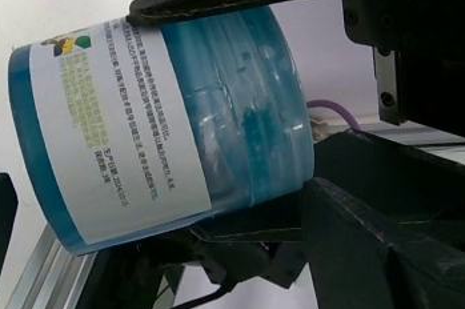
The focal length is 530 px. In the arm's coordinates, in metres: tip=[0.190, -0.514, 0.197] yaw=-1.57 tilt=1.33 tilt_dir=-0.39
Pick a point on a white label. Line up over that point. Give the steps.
White label: pixel (113, 123)
Going straight down, the gripper lands at: (155, 187)
Error right in the image: about -0.028 m
Error up in the image: about 0.012 m
Image right, in the arm's axes = (cos(yaw), sin(yaw)) = (cos(-1.57), sin(-1.57)) = (0.001, -1.000)
Image up, in the arm's axes = (-sin(yaw), cos(yaw)) = (1.000, 0.001)
Move = error right * image right + error up * image up = -0.028 * (0.001, -1.000) + 0.012 * (1.000, 0.001) = (0.012, 0.028) m
Goal = tip + move = (0.190, -0.514) + (0.012, 0.028) = (0.202, -0.486) m
Distance to move = sqrt(0.012^2 + 0.028^2) = 0.030 m
Already lined up (within 0.02 m)? 0.030 >= 0.02, so no
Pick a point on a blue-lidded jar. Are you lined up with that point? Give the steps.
Blue-lidded jar: pixel (241, 151)
Going straight down, the gripper lands at: (155, 187)
Error right in the image: about -0.005 m, after correcting for the viewing angle (in raw pixels, the point is right of the landing spot)
Error up in the image: about 0.007 m
Image right, in the arm's axes = (cos(yaw), sin(yaw)) = (cos(-1.57), sin(-1.57)) = (0.001, -1.000)
Image up, in the arm's axes = (-sin(yaw), cos(yaw)) = (1.000, 0.001)
Move = error right * image right + error up * image up = -0.005 * (0.001, -1.000) + 0.007 * (1.000, 0.001) = (0.007, 0.005) m
Goal = tip + move = (0.190, -0.514) + (0.007, 0.005) = (0.197, -0.509) m
Distance to move = sqrt(0.007^2 + 0.005^2) = 0.009 m
Lined up (within 0.02 m)? 0.009 < 0.02, so yes
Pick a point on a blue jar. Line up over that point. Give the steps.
Blue jar: pixel (232, 63)
Going straight down, the gripper lands at: (155, 187)
Error right in the image: about -0.012 m, after correcting for the viewing angle (in raw pixels, the point is right of the landing spot)
Error up in the image: about 0.028 m
Image right, in the arm's axes = (cos(yaw), sin(yaw)) = (cos(-1.57), sin(-1.57)) = (0.001, -1.000)
Image up, in the arm's axes = (-sin(yaw), cos(yaw)) = (1.000, 0.001)
Move = error right * image right + error up * image up = -0.012 * (0.001, -1.000) + 0.028 * (1.000, 0.001) = (0.028, 0.012) m
Goal = tip + move = (0.190, -0.514) + (0.028, 0.012) = (0.218, -0.502) m
Distance to move = sqrt(0.028^2 + 0.012^2) = 0.030 m
Already lined up (within 0.02 m)? 0.030 >= 0.02, so no
